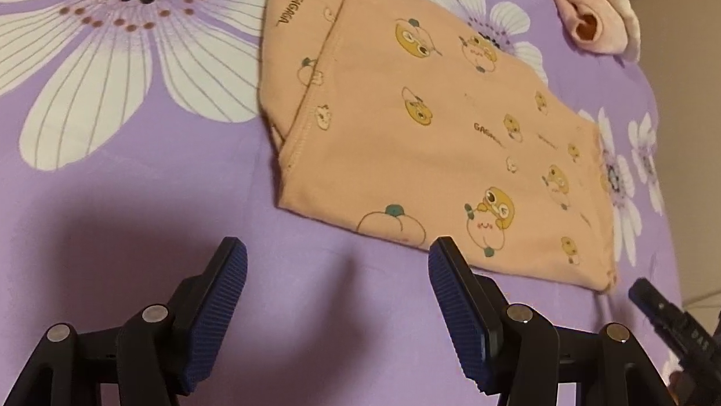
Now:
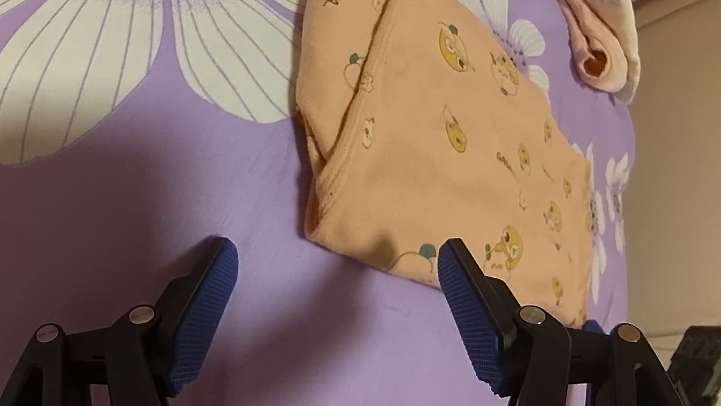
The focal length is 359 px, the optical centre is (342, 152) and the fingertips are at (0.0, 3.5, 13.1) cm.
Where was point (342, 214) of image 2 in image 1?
[302, 182]
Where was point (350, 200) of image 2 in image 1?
[308, 170]
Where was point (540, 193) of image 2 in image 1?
[536, 158]
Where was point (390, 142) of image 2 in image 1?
[346, 123]
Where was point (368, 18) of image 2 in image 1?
[321, 28]
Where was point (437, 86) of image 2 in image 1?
[394, 72]
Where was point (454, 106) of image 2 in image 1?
[416, 87]
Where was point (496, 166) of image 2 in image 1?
[473, 135]
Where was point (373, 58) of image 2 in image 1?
[323, 58]
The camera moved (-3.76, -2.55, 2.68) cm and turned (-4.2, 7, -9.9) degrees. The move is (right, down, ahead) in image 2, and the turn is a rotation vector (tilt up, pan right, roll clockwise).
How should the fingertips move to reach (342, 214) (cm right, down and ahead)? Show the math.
Match in image 1: (302, 182)
Lens distortion: small
Corrected for the turn = (302, 182) rotated by (4.2, -7, 9.9) degrees = (255, 145)
Disparity in x = 255 - 342 = -87 px
Pixels from centre = 255 - 342 = -87 px
Depth = (focal length · move right - pixels from centre · move ahead) / disparity = (359 · (-3.76) - (-87) · 2.68) / (-87) = (-1349.84 - (-233.16)) / (-87) = -1116.68 / (-87) = 12.8 cm
Right of the camera = (x - centre x) · depth / focal length = (342 - 342) · 12.8 / 359 = 0.0 cm
Down from the camera = (y - centre y) · depth / focal length = (214 - 152) · 12.8 / 359 = 2.2 cm
Offset = (right, down, depth) - fingertips = (0.0, 2.2, 12.8) - (0.0, 3.5, 13.1) = (0.0, -1.3, -0.3) cm
Between the fingers? maybe
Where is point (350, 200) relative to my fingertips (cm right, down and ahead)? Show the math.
Match in image 1: (308, 170)
Lens distortion: small
Corrected for the turn = (308, 170) rotated by (4.2, -7, 9.9) degrees = (263, 134)
Disparity in x = 263 - 350 = -87 px
Pixels from centre = 263 - 342 = -79 px
Depth = (focal length · move right - pixels from centre · move ahead) / disparity = (359 · (-3.76) - (-79) · 2.68) / (-87) = (-1349.84 - (-211.72)) / (-87) = -1138.12 / (-87) = 13.1 cm
Right of the camera = (x - centre x) · depth / focal length = (350 - 342) · 13.1 / 359 = 0.3 cm
Down from the camera = (y - centre y) · depth / focal length = (200 - 152) · 13.1 / 359 = 1.8 cm
Offset = (right, down, depth) - fingertips = (0.3, 1.8, 13.1) - (0.0, 3.5, 13.1) = (0.3, -1.7, 0.0) cm
Between the fingers? maybe
